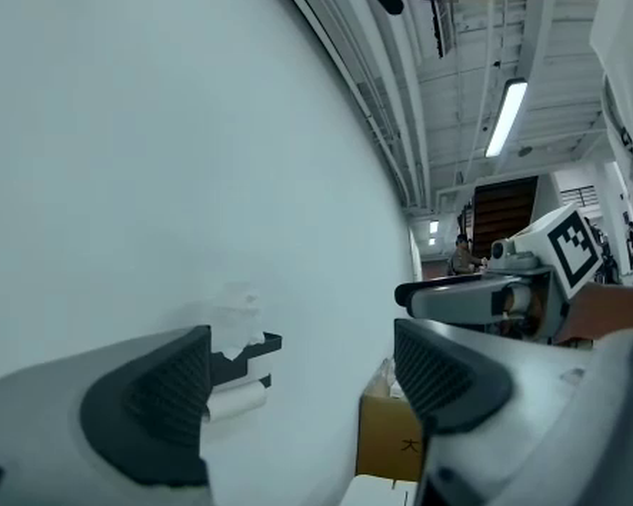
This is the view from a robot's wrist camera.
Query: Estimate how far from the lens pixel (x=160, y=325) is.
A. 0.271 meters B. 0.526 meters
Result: A. 0.271 meters
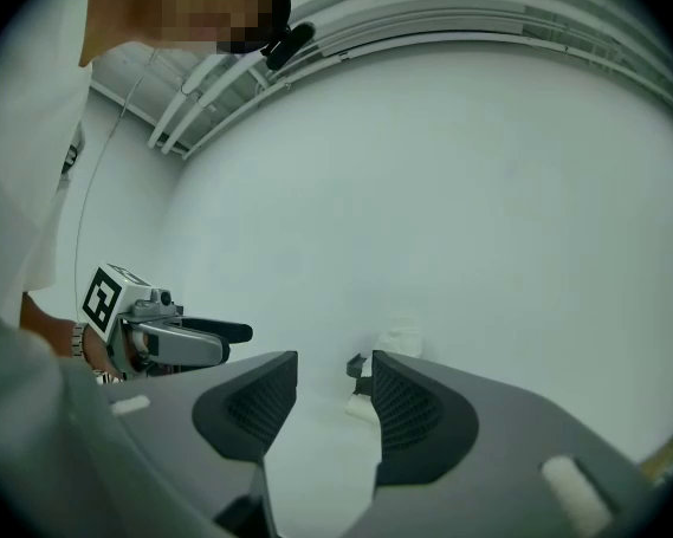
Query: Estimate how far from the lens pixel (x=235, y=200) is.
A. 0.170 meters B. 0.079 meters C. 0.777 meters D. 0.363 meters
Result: C. 0.777 meters
